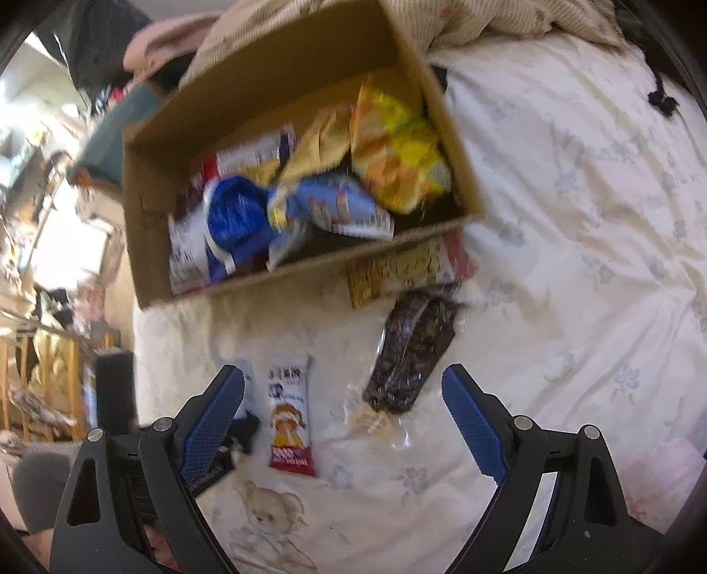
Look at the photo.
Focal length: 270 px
Prompt: How far from the camera would you say the surface at (507, 281) is? Tell me briefly.
Response: Estimated at 17cm.

Prompt: If I drew a straight line from the surface at (507, 281) to the surface at (355, 346), how long would it be? Tell me briefly.
Response: Looks like 12cm.

Prompt: Where along the depth axis is the surface at (355, 346), counting from the camera? Answer in a sentence.
Response: I'd estimate 21cm.

Prompt: Tell me whether the surface at (121, 340) is closer to the camera than the surface at (448, 266).
Response: no

Prompt: Which one is more in the foreground, the surface at (504, 218) or the surface at (168, 251)? Answer in a sentence.
Response: The surface at (504, 218) is nearer the lens.

Prompt: Is the surface at (389, 501) less than 8cm out from the lens?
Response: no

